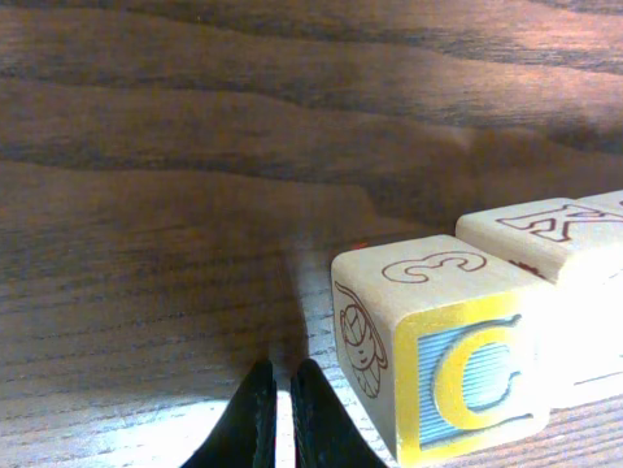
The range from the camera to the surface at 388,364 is 6.9 centimeters.
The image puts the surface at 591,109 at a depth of 10.0 centimeters.
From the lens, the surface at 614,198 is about 9.9 centimeters away.
